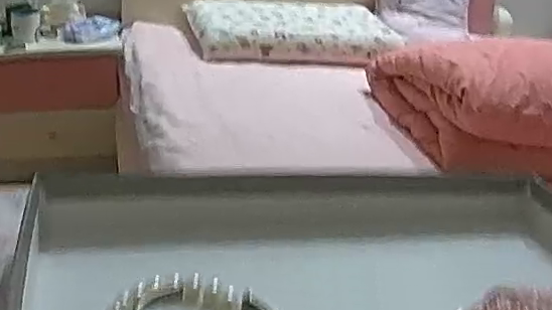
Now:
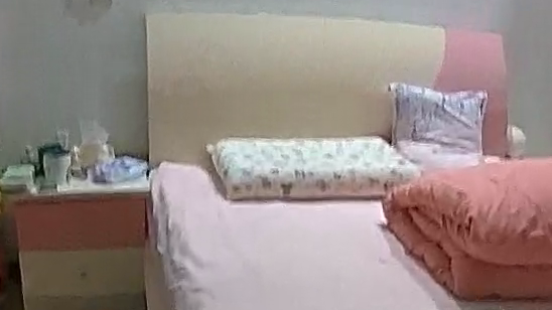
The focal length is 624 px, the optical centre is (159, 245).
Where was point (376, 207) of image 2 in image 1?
[359, 74]
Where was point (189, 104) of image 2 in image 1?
out of view
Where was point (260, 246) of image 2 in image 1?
[239, 107]
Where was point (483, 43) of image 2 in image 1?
out of view
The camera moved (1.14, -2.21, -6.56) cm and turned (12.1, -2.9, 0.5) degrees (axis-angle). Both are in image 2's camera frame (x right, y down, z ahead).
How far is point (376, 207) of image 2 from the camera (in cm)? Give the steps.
Same point in image 1: (359, 74)
Lens distortion: too large to triangulate
Estimated depth ≈ 179.4 cm
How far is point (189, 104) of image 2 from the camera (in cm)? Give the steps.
Same point in image 1: out of view, so can't triangulate
Estimated depth ≈ 219.8 cm
